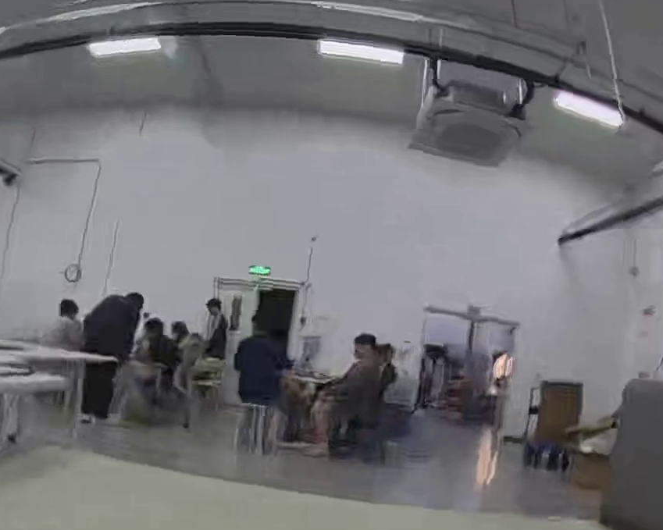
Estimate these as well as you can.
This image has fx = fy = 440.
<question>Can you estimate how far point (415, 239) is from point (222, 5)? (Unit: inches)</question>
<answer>184.2 in</answer>
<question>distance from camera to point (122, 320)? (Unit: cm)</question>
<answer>394.6 cm</answer>
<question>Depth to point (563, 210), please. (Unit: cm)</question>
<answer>768.5 cm</answer>
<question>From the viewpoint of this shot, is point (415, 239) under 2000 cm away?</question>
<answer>yes</answer>
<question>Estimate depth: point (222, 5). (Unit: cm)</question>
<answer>523.2 cm</answer>
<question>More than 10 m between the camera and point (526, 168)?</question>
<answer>no</answer>
